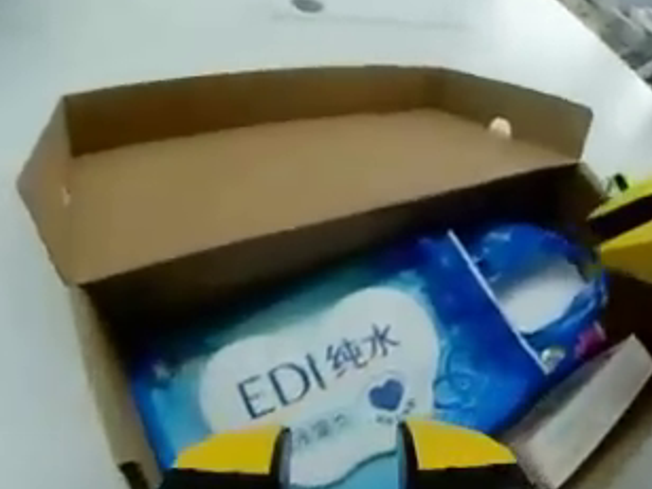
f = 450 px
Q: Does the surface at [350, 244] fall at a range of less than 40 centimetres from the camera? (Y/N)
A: Y.
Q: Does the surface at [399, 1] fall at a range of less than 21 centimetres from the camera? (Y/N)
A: N.
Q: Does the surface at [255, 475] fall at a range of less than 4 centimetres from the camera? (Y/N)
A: N.
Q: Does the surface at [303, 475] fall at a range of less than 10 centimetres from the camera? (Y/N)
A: N.
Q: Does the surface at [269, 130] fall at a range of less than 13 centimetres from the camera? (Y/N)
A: N.
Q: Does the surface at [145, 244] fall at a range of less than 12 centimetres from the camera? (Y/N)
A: N.
